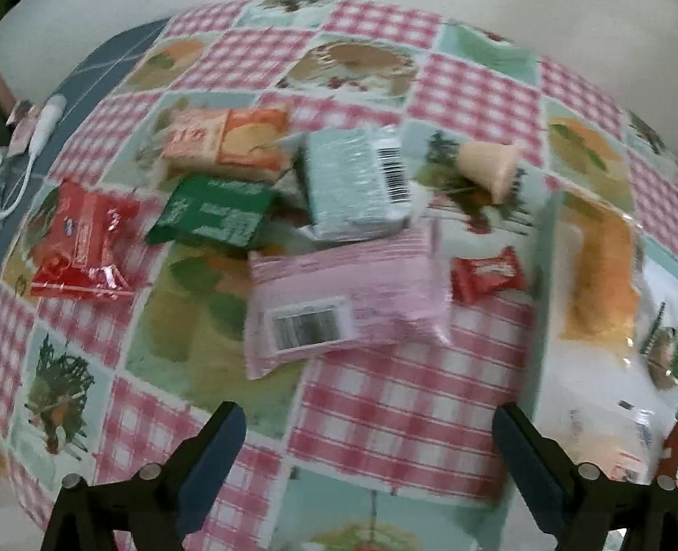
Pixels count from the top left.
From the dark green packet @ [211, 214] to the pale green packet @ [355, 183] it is 3 in.
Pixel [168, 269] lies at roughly 7 in from the camera.
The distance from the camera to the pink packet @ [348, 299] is 5 in.
